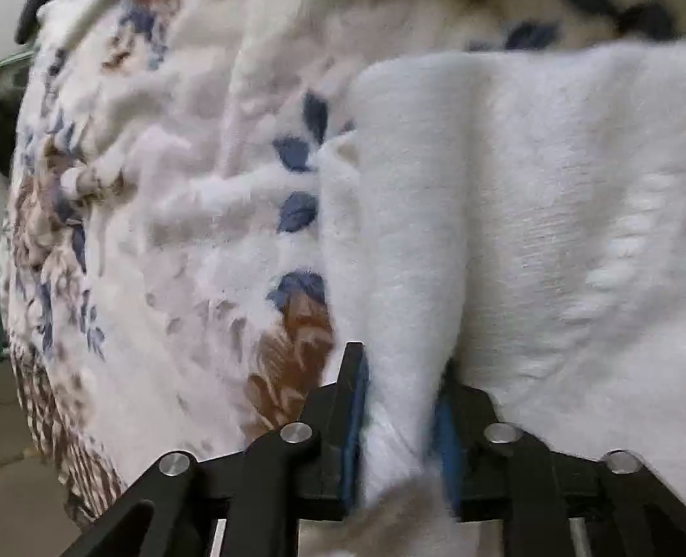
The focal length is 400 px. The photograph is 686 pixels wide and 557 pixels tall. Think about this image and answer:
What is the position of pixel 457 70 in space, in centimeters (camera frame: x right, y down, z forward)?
(3.1, -5.9, 9.8)

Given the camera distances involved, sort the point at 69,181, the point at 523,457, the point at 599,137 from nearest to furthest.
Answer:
the point at 523,457, the point at 599,137, the point at 69,181

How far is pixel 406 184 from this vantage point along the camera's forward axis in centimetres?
9.9

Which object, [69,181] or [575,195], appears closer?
[575,195]

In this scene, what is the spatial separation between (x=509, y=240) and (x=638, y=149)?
4.9cm

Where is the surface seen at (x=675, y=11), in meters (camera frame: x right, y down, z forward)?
(0.140, -0.117, 0.095)

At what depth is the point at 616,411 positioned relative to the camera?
0.095m

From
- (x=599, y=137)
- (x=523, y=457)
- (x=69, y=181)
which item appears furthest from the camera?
(x=69, y=181)

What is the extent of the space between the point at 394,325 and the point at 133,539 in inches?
3.10

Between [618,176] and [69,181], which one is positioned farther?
[69,181]

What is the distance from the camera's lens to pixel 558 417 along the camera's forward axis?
0.105 meters

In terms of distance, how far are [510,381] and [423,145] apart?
0.244 ft

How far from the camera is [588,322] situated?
0.097 metres

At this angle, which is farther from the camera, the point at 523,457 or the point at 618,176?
the point at 618,176

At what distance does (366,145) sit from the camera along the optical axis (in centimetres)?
10.8

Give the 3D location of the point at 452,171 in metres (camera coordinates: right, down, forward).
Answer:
(0.028, -0.028, 0.098)

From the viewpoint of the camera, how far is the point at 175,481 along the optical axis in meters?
0.063

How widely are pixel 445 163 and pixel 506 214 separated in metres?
0.022

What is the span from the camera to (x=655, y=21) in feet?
0.332

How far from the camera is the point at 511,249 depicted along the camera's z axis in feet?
0.330

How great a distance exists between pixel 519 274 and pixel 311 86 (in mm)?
138

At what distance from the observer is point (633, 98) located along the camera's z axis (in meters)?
0.081

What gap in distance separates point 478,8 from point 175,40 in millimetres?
205
